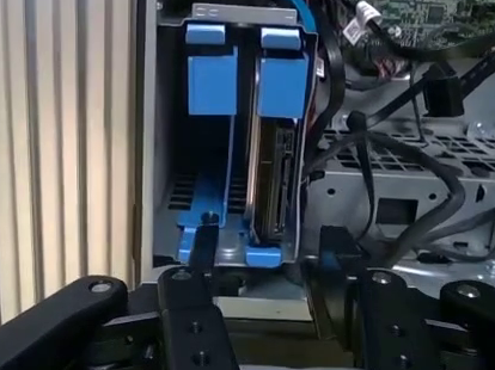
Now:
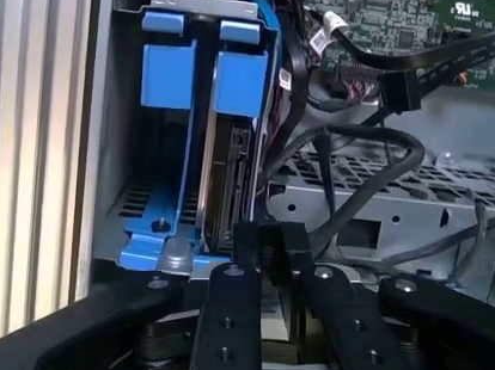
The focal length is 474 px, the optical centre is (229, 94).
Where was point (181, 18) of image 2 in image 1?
[222, 29]
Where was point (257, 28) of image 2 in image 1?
[297, 33]
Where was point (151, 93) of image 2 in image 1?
[197, 103]
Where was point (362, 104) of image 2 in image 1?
[393, 81]
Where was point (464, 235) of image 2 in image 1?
out of view
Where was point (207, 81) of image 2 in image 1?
[249, 84]
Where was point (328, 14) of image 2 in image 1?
[360, 4]
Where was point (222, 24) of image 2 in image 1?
[263, 32]
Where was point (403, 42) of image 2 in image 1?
[432, 17]
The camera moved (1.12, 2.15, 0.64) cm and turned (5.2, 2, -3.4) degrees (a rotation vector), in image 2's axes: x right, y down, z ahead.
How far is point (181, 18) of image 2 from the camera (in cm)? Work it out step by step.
Match in image 1: (222, 29)
Lens distortion: small
Corrected for the turn = (222, 29) rotated by (-5.2, -2, 3.4) degrees = (208, 72)
Shift in y = 72 − 18 = 54 px
Pixels from centre = 72 − 94 = -22 px
Depth = (focal length × move down − pixels from centre × move ahead) ÷ shift = (474 × 2.15 − (-22) × 0.64) ÷ 54 = (1019.1 − (-14.08)) ÷ 54 = 1033.18 ÷ 54 = 19.1 cm
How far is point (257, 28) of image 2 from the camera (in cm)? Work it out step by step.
Match in image 1: (297, 33)
Lens distortion: small
Corrected for the turn = (297, 33) rotated by (-5.2, -2, 3.4) degrees = (282, 80)
Shift in y = 80 − 28 = 52 px
Pixels from centre = 80 − 94 = -14 px
Depth = (focal length × move down − pixels from centre × move ahead) ÷ shift = (474 × 2.15 − (-14) × 0.64) ÷ 52 = (1019.1 − (-8.96)) ÷ 52 = 1028.06 ÷ 52 = 19.8 cm
